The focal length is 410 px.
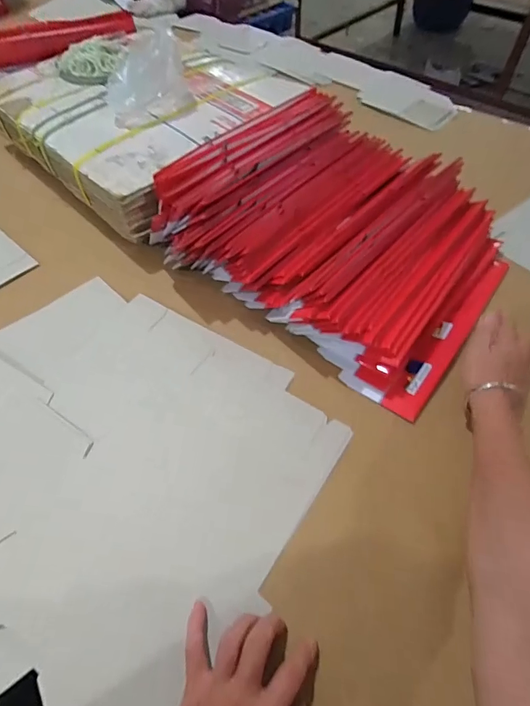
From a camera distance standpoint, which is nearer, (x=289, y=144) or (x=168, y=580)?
(x=168, y=580)

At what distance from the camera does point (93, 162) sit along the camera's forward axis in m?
0.636

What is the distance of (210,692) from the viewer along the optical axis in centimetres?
32.3

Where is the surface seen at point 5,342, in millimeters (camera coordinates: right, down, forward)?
(-360, -15, 573)

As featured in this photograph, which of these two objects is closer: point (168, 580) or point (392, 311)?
point (168, 580)

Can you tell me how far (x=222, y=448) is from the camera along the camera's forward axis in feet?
1.575

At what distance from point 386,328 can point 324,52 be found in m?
0.997

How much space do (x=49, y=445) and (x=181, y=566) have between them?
0.205 m

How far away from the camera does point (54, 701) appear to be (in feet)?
1.135

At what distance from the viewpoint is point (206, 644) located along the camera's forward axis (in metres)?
0.367

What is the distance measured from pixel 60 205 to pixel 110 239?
0.470ft

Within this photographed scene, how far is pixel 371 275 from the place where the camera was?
0.517m

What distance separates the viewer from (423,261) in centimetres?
55.5

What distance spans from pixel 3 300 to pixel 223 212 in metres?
0.359

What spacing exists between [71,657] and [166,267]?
0.501 m

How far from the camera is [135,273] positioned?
65.3 centimetres

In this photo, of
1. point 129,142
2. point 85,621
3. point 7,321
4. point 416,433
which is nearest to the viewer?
point 85,621

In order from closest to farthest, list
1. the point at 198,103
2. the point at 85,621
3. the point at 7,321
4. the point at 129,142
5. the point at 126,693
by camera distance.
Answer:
the point at 126,693, the point at 85,621, the point at 7,321, the point at 129,142, the point at 198,103

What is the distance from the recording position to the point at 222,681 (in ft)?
1.067

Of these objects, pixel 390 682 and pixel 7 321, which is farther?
pixel 7 321

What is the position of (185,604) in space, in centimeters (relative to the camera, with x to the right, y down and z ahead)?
(-7.4, 23.6, 38.7)

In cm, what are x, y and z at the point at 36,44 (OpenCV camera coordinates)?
(-45.4, -61.3, 81.9)

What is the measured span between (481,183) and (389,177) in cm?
28.1
